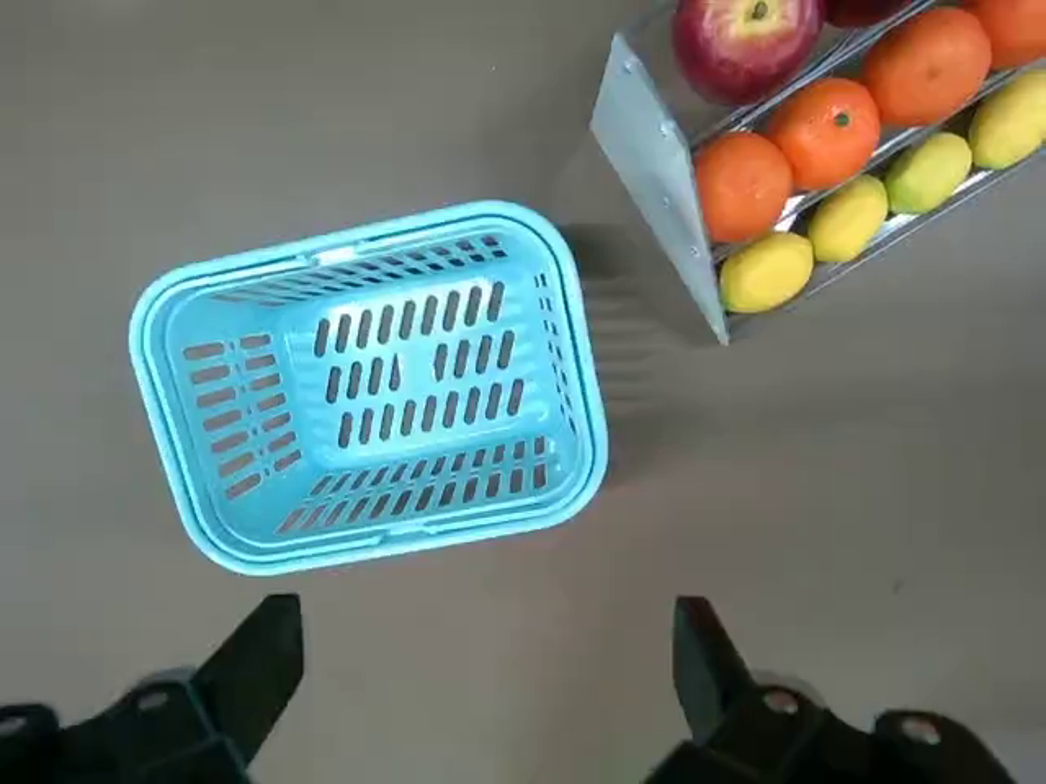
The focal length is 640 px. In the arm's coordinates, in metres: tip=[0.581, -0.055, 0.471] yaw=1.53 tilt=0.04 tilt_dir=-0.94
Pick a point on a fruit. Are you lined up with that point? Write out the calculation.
Fruit: pixel (826, 126)
Spot straight below the gripper: (539, 381)
Gap right in the image ≈ 0.199 m
Gap up in the image ≈ 0.193 m
Image right, in the arm's axes = (cos(yaw), sin(yaw)) = (cos(1.53), sin(1.53)) = (0.041, 0.999)
Image up, in the arm's axes = (-sin(yaw), cos(yaw)) = (-0.999, 0.041)
Move = gap right × image right + gap up × image up = 0.199 × (0.041, 0.999) + 0.193 × (-0.999, 0.041) = (-0.185, 0.207) m
New position = tip + move = (0.581, -0.055) + (-0.185, 0.207) = (0.396, 0.152) m
Distance to move = √((-0.185)² + 0.207²) = 0.278 m
Lined up (within 0.02 m)? 0.278 ≥ 0.02, so no
